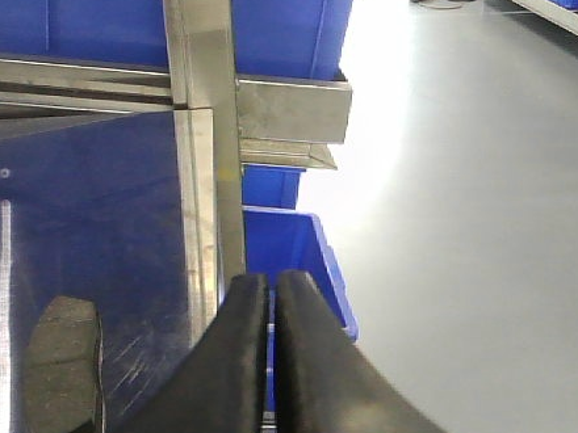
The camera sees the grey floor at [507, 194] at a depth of 232 centimeters.
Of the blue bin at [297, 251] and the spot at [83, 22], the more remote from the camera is the blue bin at [297, 251].
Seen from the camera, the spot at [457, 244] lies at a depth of 206 centimeters.
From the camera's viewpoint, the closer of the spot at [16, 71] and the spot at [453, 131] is the spot at [16, 71].
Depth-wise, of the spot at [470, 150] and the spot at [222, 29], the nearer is the spot at [222, 29].
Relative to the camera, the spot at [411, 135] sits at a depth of 277 centimeters.
